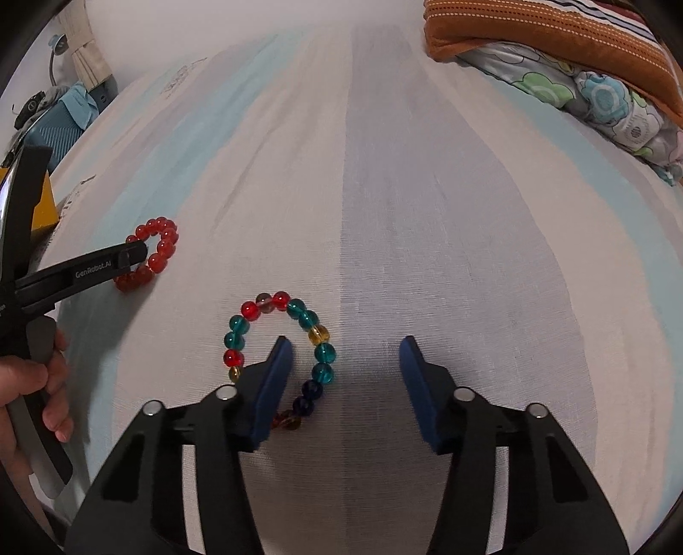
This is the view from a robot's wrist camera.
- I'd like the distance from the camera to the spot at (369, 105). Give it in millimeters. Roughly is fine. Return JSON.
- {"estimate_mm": 272}
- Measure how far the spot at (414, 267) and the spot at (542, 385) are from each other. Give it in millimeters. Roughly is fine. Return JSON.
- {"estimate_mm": 101}
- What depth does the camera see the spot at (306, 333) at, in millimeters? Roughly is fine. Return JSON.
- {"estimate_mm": 128}
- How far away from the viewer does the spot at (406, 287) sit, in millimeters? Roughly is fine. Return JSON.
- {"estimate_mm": 139}
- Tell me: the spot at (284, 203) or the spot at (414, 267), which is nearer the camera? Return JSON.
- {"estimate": "spot at (414, 267)"}
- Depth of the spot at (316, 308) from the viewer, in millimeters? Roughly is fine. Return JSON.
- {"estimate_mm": 134}
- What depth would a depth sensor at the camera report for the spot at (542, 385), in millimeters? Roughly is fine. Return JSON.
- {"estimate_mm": 104}
